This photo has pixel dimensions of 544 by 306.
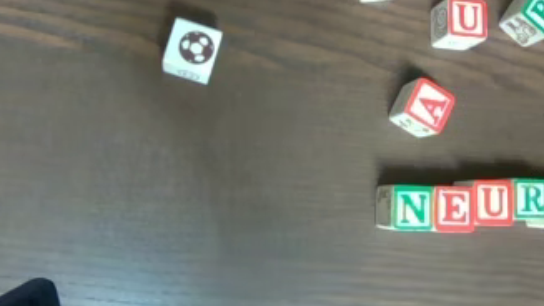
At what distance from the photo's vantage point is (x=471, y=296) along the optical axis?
38.8 cm

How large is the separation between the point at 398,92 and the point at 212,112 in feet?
0.446

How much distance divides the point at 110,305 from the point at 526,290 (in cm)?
29.3

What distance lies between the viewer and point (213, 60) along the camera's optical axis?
1.115 ft

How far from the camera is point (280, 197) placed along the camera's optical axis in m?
0.369

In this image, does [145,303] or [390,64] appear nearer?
[145,303]

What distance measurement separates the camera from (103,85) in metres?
0.355

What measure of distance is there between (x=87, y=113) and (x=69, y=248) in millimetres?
84

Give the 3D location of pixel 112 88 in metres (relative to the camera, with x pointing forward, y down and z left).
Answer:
(0.356, -0.042, 0.103)

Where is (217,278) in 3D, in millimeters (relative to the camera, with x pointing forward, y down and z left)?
(358, 81, 35)

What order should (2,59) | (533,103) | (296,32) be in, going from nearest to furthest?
(2,59) → (296,32) → (533,103)

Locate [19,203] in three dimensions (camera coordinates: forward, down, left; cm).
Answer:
(34.1, 3.0, 15.3)

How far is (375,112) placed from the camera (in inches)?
15.20

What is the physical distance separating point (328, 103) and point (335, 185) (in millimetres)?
57

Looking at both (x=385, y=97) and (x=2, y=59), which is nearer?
(x=2, y=59)

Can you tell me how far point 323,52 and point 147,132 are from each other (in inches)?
5.27

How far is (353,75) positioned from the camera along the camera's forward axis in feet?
1.265

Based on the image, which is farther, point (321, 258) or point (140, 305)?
point (321, 258)

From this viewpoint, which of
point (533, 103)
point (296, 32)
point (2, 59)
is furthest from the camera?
point (533, 103)

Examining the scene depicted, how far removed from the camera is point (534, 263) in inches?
15.71

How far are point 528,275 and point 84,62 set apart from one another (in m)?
0.350

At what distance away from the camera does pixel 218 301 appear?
0.357 meters

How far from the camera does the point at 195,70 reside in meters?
0.338
